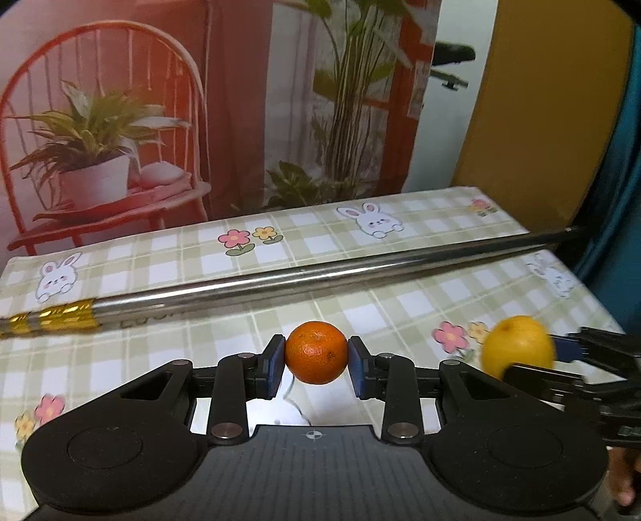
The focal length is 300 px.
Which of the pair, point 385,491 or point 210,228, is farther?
point 210,228

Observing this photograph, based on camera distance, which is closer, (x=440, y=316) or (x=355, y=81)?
(x=440, y=316)

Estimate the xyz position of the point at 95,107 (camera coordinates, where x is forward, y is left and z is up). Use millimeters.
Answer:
(331, 355, 265)

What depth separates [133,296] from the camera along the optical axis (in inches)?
9.99

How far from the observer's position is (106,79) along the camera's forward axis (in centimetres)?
31.1

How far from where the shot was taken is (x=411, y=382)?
3.29 inches

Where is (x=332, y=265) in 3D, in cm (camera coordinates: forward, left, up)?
(31.1, -1.9, 0.6)

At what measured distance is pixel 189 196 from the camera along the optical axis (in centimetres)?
54.0

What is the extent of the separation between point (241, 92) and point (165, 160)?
0.600 feet

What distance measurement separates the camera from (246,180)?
0.579m

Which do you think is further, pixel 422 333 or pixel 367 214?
pixel 367 214

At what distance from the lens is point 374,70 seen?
509 mm

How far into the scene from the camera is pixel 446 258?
353 mm

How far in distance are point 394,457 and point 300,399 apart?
0.196m

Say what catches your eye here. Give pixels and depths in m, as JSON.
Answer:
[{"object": "metal rod", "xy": [320, 276], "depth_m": 0.304}, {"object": "checked tabletop", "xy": [360, 304], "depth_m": 0.314}]

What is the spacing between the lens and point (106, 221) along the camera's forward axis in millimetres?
473

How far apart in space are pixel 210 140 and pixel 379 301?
411mm

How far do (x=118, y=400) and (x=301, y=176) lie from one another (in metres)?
0.611
